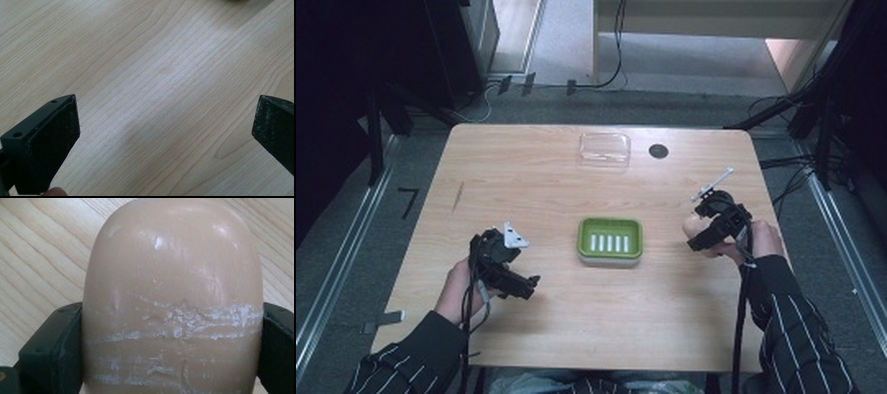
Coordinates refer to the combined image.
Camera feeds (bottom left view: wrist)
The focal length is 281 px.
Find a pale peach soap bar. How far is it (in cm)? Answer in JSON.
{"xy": [173, 331], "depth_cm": 7.8}
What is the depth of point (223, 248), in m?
0.08
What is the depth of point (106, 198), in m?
0.16
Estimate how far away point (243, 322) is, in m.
0.08
